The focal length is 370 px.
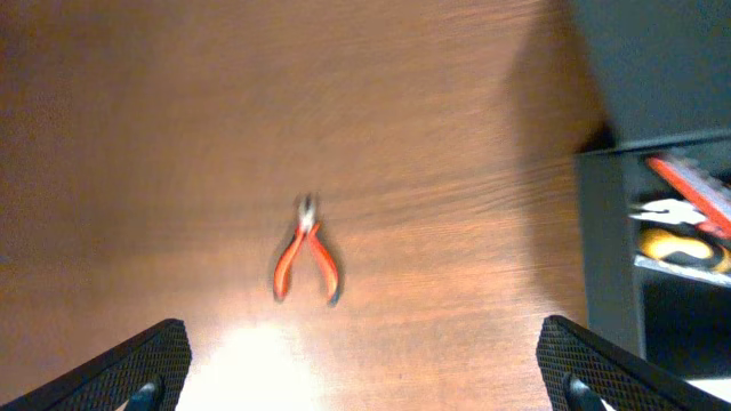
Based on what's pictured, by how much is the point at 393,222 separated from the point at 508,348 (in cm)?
17.3

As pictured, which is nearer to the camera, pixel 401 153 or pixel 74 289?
pixel 401 153

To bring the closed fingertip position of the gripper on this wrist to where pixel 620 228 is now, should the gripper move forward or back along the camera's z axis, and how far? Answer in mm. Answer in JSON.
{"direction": "forward", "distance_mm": 187}

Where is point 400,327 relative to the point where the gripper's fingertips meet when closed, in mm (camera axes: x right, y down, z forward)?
(35, 91, 286)

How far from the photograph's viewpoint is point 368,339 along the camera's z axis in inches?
15.20

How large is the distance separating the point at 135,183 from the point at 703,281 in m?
0.574

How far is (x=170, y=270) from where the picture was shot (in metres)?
0.402

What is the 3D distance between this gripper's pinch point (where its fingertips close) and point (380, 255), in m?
0.281

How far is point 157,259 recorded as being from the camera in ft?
1.321

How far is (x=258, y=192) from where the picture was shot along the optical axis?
15.04 inches

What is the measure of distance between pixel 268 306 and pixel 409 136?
0.753 feet

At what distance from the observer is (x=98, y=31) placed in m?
0.383

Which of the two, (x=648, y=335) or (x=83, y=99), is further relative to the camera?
(x=83, y=99)

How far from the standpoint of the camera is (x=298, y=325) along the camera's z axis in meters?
0.393

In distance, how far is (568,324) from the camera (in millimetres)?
85

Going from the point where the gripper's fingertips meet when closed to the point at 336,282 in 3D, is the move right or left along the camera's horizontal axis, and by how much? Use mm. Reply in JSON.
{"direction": "left", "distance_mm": 30}

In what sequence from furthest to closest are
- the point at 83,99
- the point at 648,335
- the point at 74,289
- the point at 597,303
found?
the point at 74,289 → the point at 83,99 → the point at 648,335 → the point at 597,303

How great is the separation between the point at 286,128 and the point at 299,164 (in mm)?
39

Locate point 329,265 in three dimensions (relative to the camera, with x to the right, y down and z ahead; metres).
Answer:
(-0.037, 0.059, 0.369)

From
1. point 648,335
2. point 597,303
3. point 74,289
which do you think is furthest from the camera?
point 74,289

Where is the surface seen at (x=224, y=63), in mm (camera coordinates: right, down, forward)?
(-144, -144, 372)

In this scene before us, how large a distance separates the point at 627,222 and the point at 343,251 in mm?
245

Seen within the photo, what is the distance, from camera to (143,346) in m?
0.077

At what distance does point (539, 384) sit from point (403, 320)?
0.151 m

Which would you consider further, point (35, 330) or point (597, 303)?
point (35, 330)

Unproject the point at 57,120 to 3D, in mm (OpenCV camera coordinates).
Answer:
(-336, -93, 398)

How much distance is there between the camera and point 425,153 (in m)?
0.360
